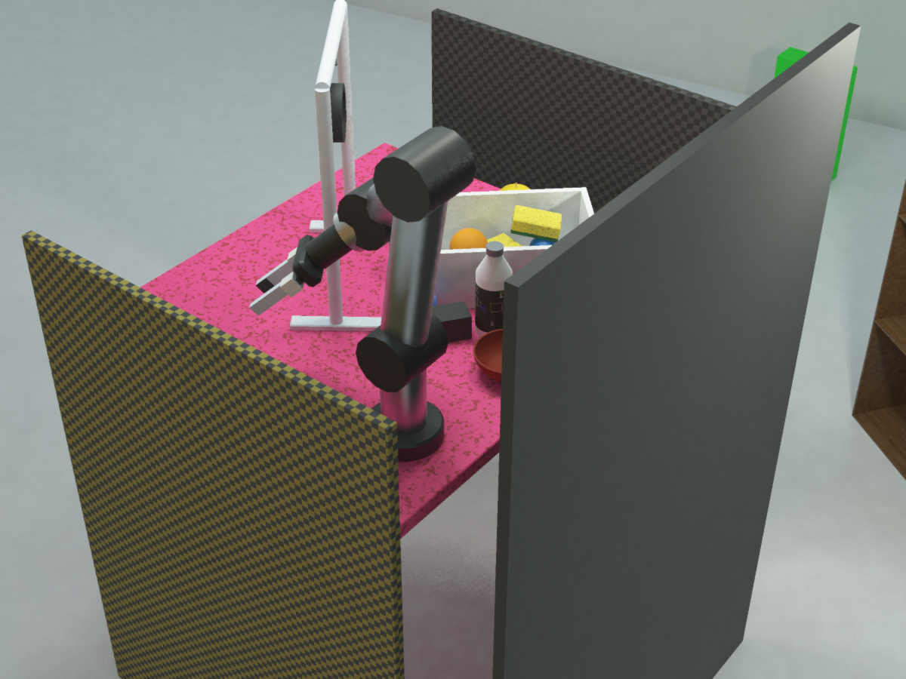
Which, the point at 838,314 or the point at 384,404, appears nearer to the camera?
the point at 384,404

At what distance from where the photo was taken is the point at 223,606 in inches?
97.09

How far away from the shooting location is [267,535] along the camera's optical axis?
223.9cm

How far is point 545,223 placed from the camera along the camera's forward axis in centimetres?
250.9

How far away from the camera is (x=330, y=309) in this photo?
2.401 meters

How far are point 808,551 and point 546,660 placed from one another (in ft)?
4.326

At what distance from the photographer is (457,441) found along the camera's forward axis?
2.189 metres

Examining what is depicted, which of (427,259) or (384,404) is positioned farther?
(384,404)

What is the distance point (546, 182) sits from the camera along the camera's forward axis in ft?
9.719

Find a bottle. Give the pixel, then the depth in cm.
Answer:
(491,289), 233.7 cm

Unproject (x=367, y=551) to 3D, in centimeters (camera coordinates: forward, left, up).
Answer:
(207.1, 12.8, -31.6)

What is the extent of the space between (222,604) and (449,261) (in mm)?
731

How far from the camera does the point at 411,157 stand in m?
1.819

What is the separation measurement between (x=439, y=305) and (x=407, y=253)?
0.480m

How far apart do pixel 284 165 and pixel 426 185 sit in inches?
115.19

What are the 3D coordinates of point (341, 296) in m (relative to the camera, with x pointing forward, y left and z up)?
(2.393, 0.192, 0.074)

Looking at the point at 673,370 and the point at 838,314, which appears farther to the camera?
the point at 838,314

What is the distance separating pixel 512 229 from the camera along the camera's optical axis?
2.514 metres
